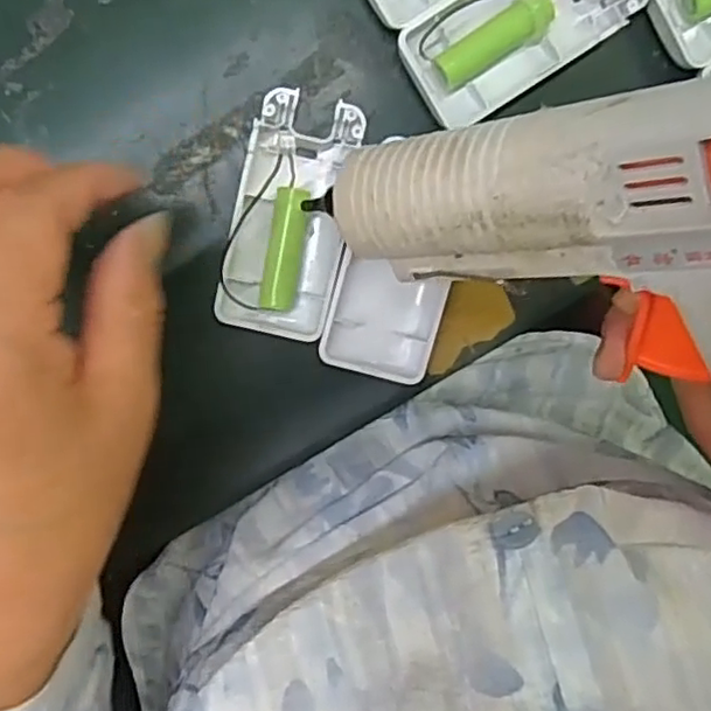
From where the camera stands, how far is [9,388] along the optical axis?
180 mm

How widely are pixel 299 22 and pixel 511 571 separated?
22.2 cm

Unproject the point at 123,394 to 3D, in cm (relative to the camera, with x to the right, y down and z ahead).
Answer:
(-6.9, 1.1, 21.0)

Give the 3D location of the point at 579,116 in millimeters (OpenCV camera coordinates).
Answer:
(60, -64, 199)

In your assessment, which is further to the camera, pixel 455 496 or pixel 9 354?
pixel 455 496

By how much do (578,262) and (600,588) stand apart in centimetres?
9.5

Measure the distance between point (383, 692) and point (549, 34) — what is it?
25.6 cm

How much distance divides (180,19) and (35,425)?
0.186 metres

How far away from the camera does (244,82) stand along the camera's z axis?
0.959 ft

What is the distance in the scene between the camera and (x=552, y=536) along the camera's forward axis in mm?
218

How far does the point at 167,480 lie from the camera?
1.047 feet

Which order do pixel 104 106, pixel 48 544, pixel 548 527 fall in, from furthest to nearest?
pixel 104 106 → pixel 548 527 → pixel 48 544

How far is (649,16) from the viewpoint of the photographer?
0.974 ft

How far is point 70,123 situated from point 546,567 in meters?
0.243

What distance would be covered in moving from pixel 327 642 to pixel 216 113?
0.205 m

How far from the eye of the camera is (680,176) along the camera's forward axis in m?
0.188

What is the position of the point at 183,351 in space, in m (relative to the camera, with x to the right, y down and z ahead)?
(-0.075, -0.002, 0.313)

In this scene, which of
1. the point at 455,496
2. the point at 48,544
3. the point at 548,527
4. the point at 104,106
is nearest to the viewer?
the point at 48,544

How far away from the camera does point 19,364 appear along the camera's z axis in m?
0.180

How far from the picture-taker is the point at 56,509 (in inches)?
7.73

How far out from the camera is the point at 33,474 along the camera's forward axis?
7.39 inches

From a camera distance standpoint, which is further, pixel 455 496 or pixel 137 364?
pixel 455 496
